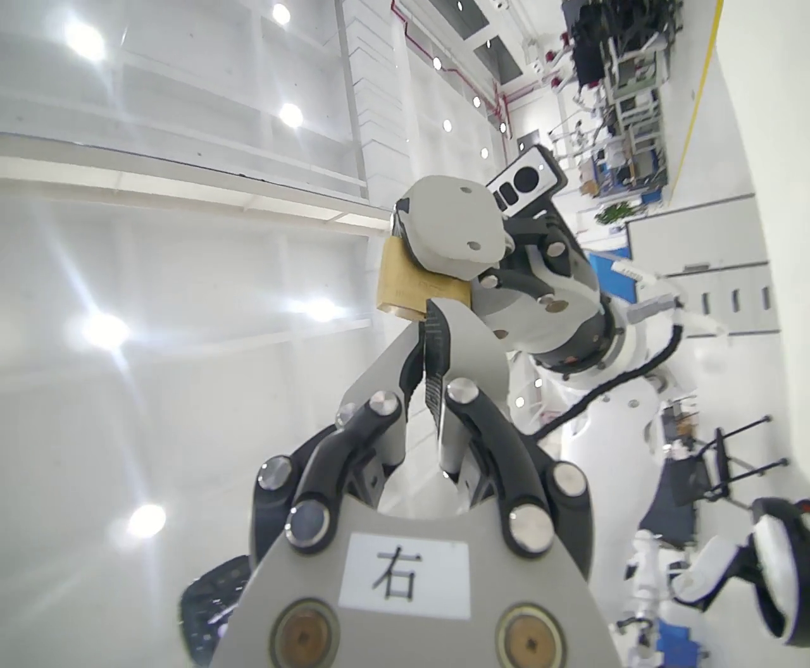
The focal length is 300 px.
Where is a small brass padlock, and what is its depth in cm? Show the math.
Location: (406, 288)
Edge pixels: (380, 270), (471, 302)
Size in pixels = √((471 - 380)² + (302 - 270)²) = 96 px
Physical size ≈ 4.2 cm
Depth = focal length · physical size / size in pixels = 300 · 4.2 / 96 = 13.1 cm
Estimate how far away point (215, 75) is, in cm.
305.4
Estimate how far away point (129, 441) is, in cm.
226.9
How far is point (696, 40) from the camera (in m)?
2.45
